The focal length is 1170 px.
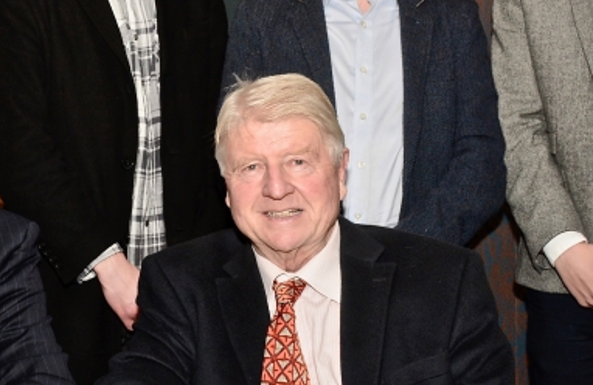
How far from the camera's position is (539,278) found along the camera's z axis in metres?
2.54

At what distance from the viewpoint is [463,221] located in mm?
2355

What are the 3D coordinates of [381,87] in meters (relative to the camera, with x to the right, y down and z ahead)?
(0.17, -0.22, 2.43)

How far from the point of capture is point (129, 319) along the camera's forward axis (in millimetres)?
2398

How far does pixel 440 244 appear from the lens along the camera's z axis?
5.94ft

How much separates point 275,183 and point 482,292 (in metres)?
0.34

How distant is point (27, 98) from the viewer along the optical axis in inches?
96.6

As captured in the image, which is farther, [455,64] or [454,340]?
[455,64]

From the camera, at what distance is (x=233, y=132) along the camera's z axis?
180cm

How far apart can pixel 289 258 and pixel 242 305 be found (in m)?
0.10

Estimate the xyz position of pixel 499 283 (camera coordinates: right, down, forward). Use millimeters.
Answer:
(468, 209, 2765)

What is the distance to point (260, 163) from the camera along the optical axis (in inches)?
70.5

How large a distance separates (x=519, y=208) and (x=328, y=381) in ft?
2.97

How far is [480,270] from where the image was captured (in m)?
1.78

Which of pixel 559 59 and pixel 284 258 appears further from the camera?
pixel 559 59

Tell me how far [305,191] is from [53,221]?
0.79 metres

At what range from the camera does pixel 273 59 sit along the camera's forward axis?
245cm

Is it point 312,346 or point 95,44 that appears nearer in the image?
point 312,346

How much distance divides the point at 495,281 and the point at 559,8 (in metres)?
0.65

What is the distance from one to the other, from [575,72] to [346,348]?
1046mm

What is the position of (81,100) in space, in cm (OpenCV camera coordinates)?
(-47, -20, 250)
